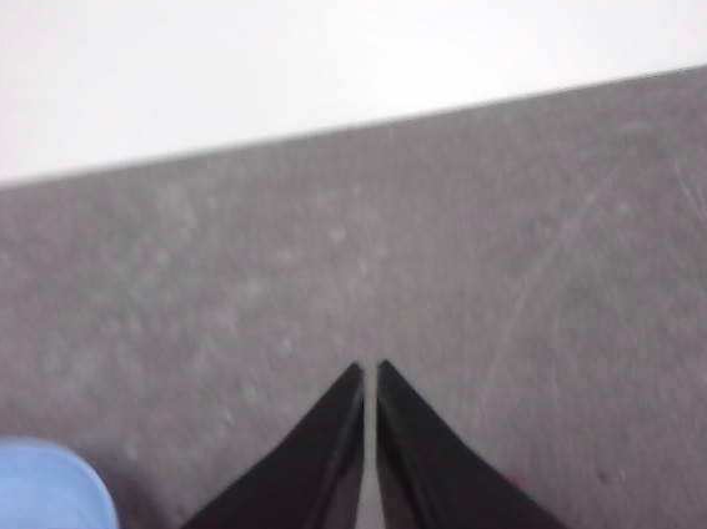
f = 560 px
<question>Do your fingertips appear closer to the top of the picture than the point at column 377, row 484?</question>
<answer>yes</answer>
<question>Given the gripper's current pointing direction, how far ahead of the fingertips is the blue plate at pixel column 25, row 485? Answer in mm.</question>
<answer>118 millimetres</answer>
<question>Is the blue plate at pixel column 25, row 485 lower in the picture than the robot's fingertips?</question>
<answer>yes</answer>
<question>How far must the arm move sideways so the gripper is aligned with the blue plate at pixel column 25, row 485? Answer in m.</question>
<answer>left by 0.173 metres</answer>
